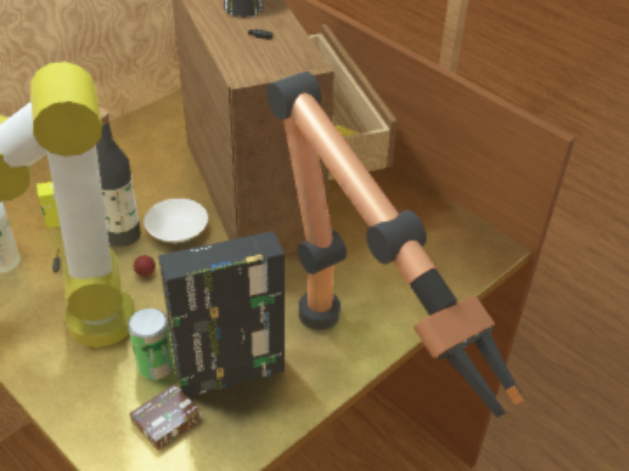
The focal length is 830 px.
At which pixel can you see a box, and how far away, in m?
(165, 416), 1.379 m

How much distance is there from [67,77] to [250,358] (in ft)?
1.786

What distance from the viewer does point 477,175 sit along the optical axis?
174.2 cm

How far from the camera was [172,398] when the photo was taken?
140.5 cm

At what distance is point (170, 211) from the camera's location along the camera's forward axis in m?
1.769

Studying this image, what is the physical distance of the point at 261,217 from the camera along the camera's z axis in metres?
1.613

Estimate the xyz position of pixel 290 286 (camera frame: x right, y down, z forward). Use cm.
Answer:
(-4.7, 10.2, 163.7)

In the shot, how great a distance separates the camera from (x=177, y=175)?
6.167 feet

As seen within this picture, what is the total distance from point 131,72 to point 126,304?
0.685 meters

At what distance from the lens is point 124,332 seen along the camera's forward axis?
1522 millimetres

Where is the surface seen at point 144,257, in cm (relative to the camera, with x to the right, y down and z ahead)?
(-33.1, 4.3, 162.8)

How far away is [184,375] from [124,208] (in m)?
0.411

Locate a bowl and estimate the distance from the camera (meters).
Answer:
(175,220), 1.764 meters

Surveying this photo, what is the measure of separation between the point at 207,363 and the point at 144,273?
12.10 inches

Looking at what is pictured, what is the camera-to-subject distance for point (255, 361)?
1.438 metres

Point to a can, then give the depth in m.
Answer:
[151,344], 1.396 m

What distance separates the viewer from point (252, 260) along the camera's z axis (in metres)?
1.270
